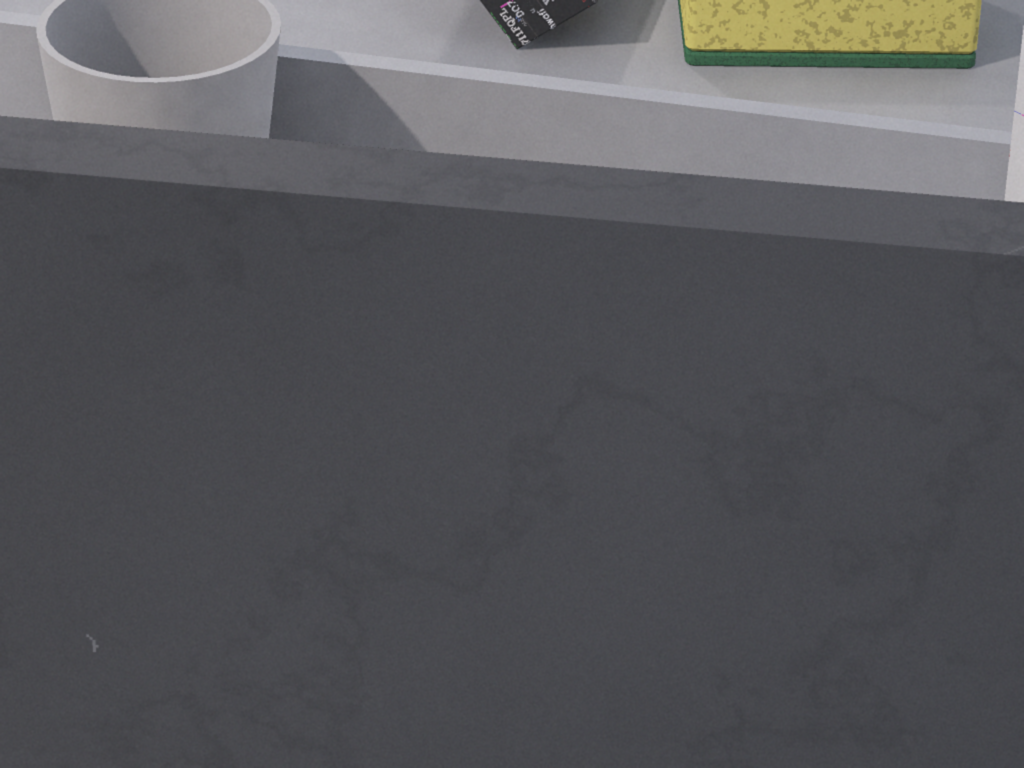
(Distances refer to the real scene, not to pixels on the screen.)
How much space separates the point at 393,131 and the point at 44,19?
0.128m

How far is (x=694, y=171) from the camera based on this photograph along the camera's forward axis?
1.159 m

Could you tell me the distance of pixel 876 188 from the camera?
3.762ft

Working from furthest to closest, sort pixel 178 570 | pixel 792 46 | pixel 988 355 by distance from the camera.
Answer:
pixel 792 46 → pixel 178 570 → pixel 988 355

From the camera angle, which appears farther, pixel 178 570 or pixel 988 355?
pixel 178 570

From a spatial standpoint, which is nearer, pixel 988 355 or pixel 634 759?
pixel 988 355

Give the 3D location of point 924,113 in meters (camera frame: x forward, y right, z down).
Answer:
(1.297, 0.157, -0.103)

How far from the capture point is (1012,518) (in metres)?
0.651

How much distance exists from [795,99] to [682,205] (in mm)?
679

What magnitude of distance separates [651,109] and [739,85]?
17.0 centimetres

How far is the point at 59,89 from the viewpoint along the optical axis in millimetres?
1113

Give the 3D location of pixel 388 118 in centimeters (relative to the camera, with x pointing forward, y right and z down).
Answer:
(117.4, -4.3, -9.1)

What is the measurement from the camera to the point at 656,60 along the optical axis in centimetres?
133.0

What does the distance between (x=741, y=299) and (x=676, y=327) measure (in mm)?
14

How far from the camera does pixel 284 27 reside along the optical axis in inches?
53.07

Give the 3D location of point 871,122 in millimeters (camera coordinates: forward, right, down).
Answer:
(1138, 120, -87)

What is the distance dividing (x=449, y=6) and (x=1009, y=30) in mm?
224

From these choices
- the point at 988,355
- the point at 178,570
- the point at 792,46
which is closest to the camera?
the point at 988,355

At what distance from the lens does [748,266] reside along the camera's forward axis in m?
0.630

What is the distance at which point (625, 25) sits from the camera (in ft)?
4.445

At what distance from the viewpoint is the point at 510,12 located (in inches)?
52.22

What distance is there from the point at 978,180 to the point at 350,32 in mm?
311
